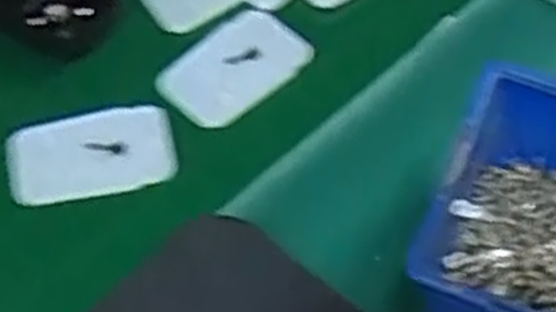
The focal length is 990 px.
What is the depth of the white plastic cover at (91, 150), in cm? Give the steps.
Opposite edges: (6, 169), (174, 141)
Actual span: about 7.8 cm
Apparent span = sqrt((174 - 6)^2 + (169 - 141)^2) = 170 px
Distance = focal length * actual span / apparent span = 990 * 7.8 / 170 = 45.4 cm
